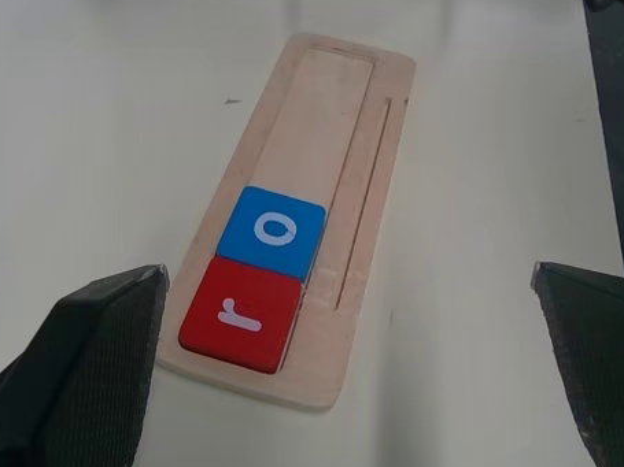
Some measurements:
<question>Does the width of the wooden tray exceed 130 millimetres?</question>
<answer>No</answer>
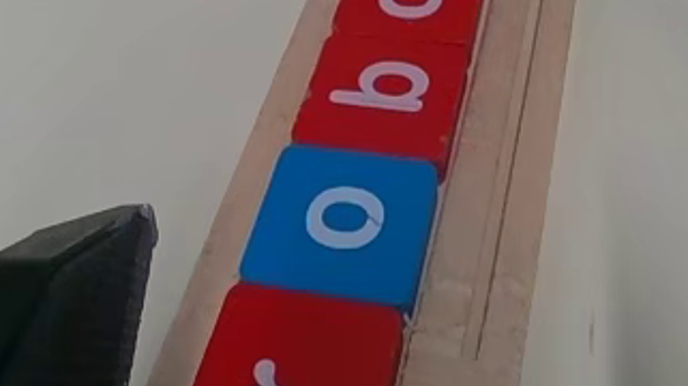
<question>Does the width of the letter blocks exceed 40 millimetres?</question>
<answer>No</answer>
